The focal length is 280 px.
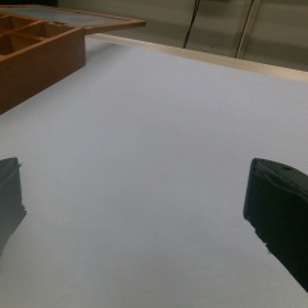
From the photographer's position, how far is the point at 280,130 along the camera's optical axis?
286 millimetres

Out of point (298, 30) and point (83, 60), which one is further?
point (298, 30)

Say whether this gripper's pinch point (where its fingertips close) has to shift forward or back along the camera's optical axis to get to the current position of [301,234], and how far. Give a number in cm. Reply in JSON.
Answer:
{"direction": "back", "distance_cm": 3.2}

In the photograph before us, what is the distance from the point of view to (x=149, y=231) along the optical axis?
6.95 inches

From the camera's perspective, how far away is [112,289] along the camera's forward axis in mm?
145

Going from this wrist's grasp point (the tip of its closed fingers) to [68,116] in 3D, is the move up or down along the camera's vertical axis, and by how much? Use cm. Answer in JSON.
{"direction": "up", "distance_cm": 4.5}

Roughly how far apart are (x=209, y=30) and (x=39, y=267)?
1.502m

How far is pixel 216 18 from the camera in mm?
1406

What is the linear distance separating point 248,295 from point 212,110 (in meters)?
0.190

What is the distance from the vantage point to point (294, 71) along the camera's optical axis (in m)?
0.459

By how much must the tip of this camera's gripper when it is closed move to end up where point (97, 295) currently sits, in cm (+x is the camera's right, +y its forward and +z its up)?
(-1.9, 2.9, -6.7)

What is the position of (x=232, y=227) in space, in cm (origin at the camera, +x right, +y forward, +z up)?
(4.9, 18.8, -4.7)

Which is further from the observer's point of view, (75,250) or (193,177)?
(193,177)

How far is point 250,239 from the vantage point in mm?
182

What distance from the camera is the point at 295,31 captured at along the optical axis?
136.4cm

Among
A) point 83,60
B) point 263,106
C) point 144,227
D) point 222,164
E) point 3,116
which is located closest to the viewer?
point 144,227

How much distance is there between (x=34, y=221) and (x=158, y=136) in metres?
0.133

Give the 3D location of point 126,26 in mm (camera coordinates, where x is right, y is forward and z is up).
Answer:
(-45, 444, 204)

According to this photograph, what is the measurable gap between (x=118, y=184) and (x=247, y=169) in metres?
0.103

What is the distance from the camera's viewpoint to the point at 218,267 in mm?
164

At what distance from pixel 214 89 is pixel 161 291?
25.6 cm

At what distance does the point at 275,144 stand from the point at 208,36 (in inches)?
52.88

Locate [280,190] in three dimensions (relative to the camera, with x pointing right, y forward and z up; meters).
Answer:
(0.035, 0.085, -0.010)

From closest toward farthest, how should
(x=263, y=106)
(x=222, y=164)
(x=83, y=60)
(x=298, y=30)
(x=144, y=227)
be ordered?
(x=144, y=227) → (x=222, y=164) → (x=263, y=106) → (x=83, y=60) → (x=298, y=30)

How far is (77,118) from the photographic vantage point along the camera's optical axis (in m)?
0.268

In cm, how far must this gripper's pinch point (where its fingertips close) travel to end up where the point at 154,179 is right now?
10.3

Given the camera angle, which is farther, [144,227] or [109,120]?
[109,120]
